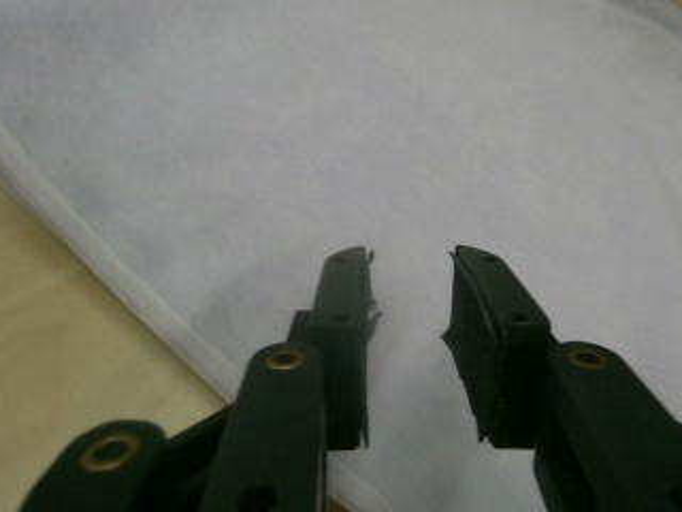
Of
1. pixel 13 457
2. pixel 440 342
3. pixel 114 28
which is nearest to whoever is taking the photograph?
pixel 13 457

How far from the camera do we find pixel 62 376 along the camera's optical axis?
0.116 meters

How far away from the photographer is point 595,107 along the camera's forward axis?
0.235m

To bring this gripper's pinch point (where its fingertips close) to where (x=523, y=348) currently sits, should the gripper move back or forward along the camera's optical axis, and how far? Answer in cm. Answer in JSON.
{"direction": "back", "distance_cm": 3.9}

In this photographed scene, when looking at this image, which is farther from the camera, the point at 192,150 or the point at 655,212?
the point at 655,212

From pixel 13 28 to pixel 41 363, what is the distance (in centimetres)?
12.7

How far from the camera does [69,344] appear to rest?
0.120 metres

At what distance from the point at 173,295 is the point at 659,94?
28.3cm

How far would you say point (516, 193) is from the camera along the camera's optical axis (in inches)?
7.37

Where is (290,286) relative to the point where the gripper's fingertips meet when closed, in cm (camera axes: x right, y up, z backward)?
(-3.0, -0.2, -1.8)

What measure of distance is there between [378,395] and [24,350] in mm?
88

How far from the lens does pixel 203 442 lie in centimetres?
6.5

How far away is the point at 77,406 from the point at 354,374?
7.8 centimetres

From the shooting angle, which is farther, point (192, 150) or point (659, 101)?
point (659, 101)

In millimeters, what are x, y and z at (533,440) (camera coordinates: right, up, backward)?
(32, -31, -75)

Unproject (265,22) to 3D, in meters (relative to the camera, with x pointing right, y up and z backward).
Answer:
(-0.034, 0.104, -0.207)

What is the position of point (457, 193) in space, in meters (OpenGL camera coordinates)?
(0.046, 0.025, -0.180)

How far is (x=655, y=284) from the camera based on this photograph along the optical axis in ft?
0.581

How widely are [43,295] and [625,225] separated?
21.3cm

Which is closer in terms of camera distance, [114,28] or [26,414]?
[26,414]

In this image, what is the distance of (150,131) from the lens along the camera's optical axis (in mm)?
160

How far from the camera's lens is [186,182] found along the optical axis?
0.148 meters

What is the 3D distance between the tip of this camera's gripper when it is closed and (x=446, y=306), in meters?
0.038

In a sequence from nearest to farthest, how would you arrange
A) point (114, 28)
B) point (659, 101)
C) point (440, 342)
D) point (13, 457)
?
point (13, 457) < point (440, 342) < point (114, 28) < point (659, 101)

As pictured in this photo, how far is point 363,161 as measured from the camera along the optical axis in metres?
0.177

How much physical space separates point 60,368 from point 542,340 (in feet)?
0.366

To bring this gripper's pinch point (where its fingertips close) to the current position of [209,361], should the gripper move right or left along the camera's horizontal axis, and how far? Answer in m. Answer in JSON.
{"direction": "left", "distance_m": 0.047}
